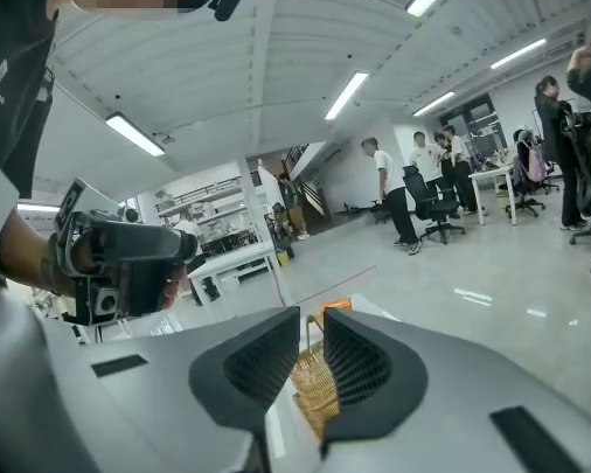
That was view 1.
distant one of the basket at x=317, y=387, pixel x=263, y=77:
Pixel x=263, y=77
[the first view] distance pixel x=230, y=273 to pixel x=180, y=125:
2.80 m
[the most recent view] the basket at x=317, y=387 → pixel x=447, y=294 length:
1.41 m
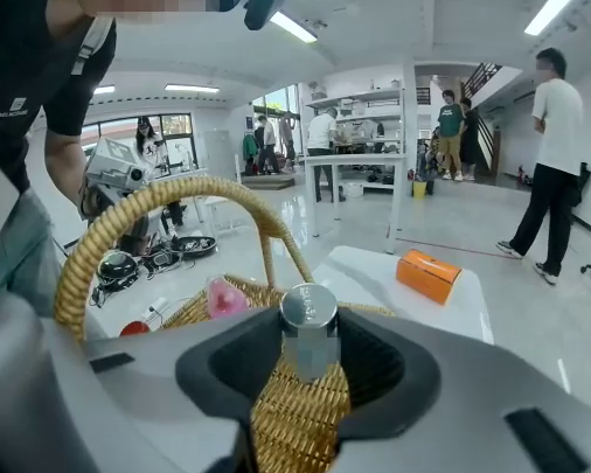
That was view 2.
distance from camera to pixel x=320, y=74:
2.96 m
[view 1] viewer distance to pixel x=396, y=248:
2.39 m
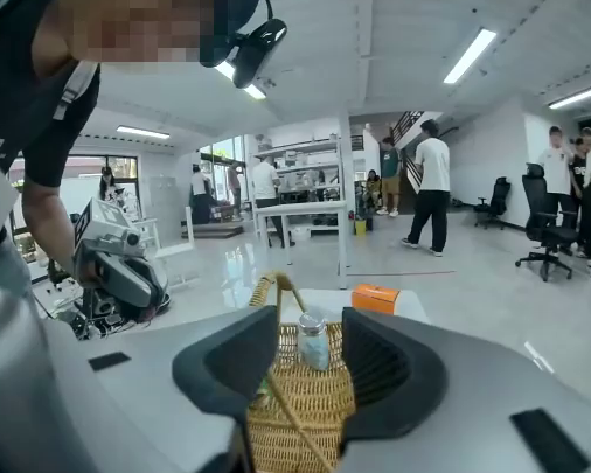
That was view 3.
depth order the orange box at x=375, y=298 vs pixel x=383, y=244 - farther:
Pixel x=383, y=244
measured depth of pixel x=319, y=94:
2.79 m
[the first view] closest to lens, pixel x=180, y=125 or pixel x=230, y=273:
Pixel x=180, y=125
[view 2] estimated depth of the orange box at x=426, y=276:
0.37 m
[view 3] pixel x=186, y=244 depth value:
1.92 m
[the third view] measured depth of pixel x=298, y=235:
3.43 m
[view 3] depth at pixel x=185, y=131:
3.70 m
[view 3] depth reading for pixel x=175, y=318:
1.31 m
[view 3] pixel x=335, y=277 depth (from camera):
1.80 m
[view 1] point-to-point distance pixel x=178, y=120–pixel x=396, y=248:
3.82 m
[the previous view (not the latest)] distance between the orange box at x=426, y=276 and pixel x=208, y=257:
1.72 m
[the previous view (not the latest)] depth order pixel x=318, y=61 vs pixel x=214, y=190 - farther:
Pixel x=318, y=61
